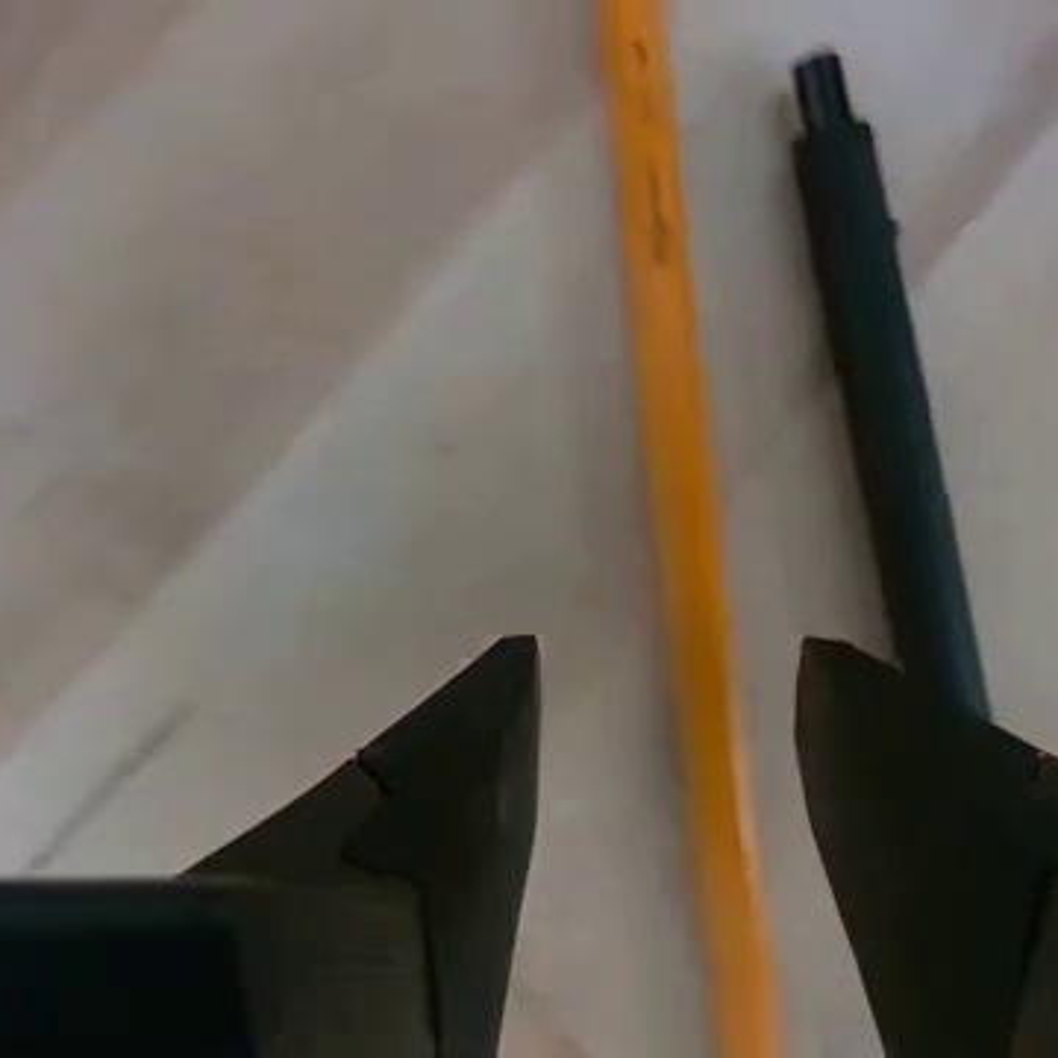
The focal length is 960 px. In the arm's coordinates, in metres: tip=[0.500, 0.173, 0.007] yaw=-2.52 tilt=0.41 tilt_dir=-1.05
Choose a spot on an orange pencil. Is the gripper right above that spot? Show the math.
Orange pencil: pixel (671, 504)
Going straight down, the gripper lands at: (678, 675)
Offset right in the image ≈ -0.001 m
Offset up in the image ≈ 0.021 m
Image right, in the arm's axes = (cos(yaw), sin(yaw)) = (cos(-2.52), sin(-2.52)) = (-0.813, -0.582)
Image up, in the arm's axes = (-sin(yaw), cos(yaw)) = (0.582, -0.813)
Move = offset right × image right + offset up × image up = -0.001 × (-0.813, -0.582) + 0.021 × (0.582, -0.813) = (0.013, -0.016) m
Target = tip + move = (0.500, 0.173) + (0.013, -0.016) = (0.513, 0.157) m
Distance to move = √(0.013² + (-0.016)²) = 0.021 m
Lined up (within 0.02 m)? 0.021 ≥ 0.02, so no
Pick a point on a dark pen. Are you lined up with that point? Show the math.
Dark pen: pixel (880, 383)
Going straight down, the gripper lands at: (678, 675)
Offset right in the image ≈ 0.023 m
Offset up in the image ≈ 0.036 m
Image right, in the arm's axes = (cos(yaw), sin(yaw)) = (cos(-2.52), sin(-2.52)) = (-0.813, -0.582)
Image up, in the arm's axes = (-sin(yaw), cos(yaw)) = (0.582, -0.813)
Move = offset right × image right + offset up × image up = 0.023 × (-0.813, -0.582) + 0.036 × (0.582, -0.813) = (0.002, -0.043) m
Target = tip + move = (0.500, 0.173) + (0.002, -0.043) = (0.502, 0.130) m
Distance to move = √(0.002² + (-0.043)²) = 0.043 m
Lined up (within 0.02 m)? 0.043 ≥ 0.02, so no
